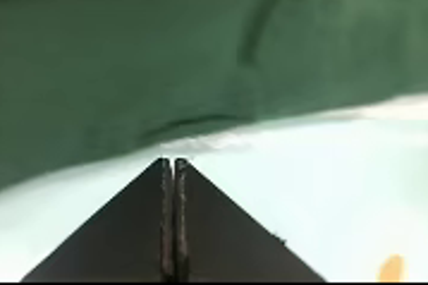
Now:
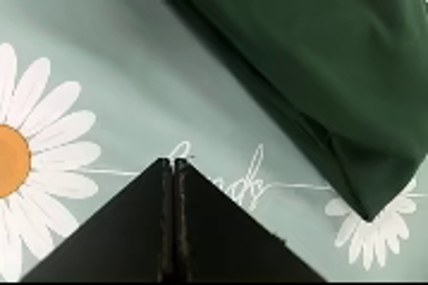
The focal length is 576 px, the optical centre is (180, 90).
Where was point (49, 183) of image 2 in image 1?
out of view
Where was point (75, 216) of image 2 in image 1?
out of view
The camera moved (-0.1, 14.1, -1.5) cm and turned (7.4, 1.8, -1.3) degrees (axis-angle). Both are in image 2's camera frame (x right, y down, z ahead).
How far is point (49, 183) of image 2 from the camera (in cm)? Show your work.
In image 1: out of view, so can't triangulate
Depth ≈ 30.5 cm
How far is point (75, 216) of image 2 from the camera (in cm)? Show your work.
In image 1: out of view, so can't triangulate
Depth ≈ 31.2 cm
